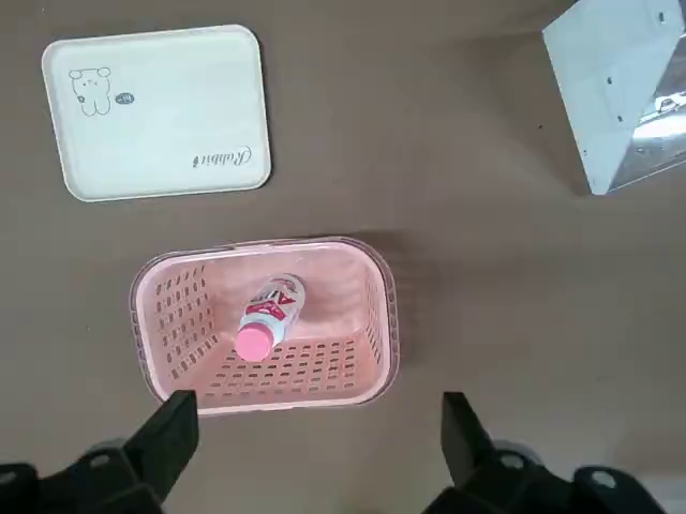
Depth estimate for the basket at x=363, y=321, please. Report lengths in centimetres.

Estimated at 62.8 centimetres.

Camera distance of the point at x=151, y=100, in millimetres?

586 millimetres or so.

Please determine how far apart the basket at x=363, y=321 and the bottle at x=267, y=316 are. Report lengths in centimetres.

Looks like 20.2 centimetres.

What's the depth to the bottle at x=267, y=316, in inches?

That's 18.3 inches.

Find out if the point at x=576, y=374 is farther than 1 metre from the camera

nope

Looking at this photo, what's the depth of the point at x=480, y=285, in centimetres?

62.5 centimetres, roughly.

